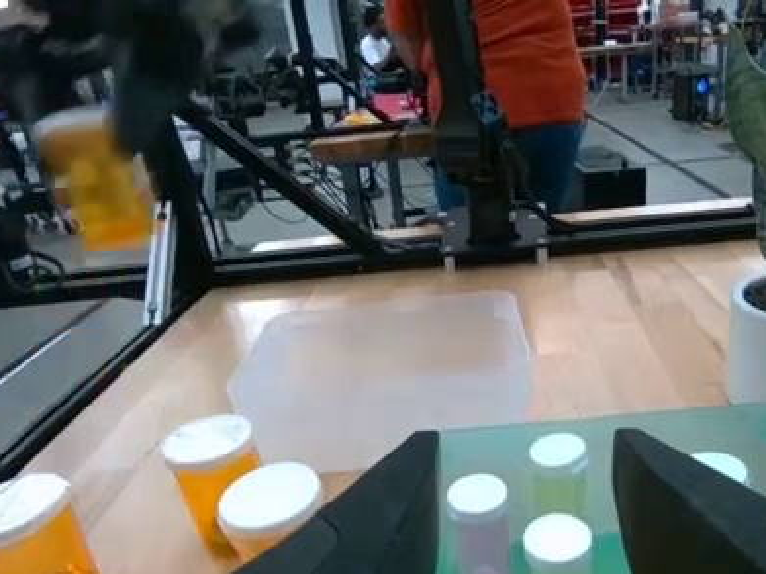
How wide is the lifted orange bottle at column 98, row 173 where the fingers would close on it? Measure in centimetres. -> Roughly 4.3 centimetres.
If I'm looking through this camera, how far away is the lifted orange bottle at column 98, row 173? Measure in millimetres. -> Maybe 315 millimetres.
